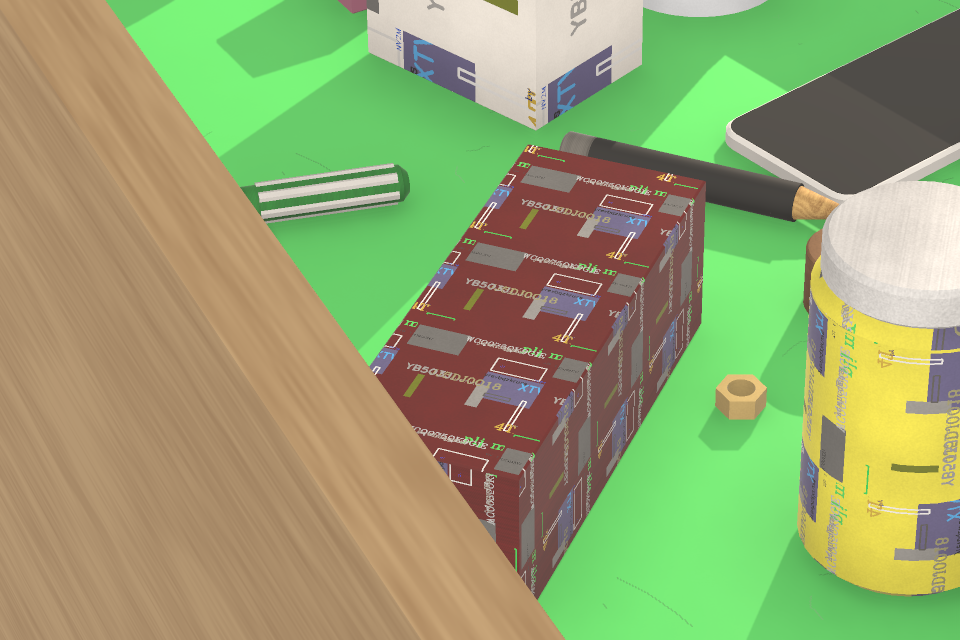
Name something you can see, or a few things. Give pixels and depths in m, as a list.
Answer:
- marker (717, 177): 1.325 m
- box (550, 341): 1.152 m

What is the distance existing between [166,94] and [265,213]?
673 mm

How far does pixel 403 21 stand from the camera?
4.609ft

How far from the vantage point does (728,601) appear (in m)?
1.141

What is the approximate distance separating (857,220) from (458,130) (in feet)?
1.033

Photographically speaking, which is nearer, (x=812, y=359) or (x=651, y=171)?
(x=812, y=359)

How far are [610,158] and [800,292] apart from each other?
0.103m

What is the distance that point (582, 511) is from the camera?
46.09 inches

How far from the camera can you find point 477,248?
3.930 ft

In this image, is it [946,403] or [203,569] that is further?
[946,403]

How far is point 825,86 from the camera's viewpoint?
1.390 metres

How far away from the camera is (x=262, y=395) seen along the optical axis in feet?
1.865

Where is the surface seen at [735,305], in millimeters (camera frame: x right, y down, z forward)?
(97, -5, 1280)

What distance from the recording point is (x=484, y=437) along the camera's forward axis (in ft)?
3.640

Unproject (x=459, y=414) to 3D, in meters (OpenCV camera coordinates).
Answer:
(-0.007, 0.031, 1.120)

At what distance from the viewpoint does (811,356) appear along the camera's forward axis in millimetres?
1112

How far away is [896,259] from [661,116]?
1.049ft

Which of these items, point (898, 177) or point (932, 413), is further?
point (898, 177)
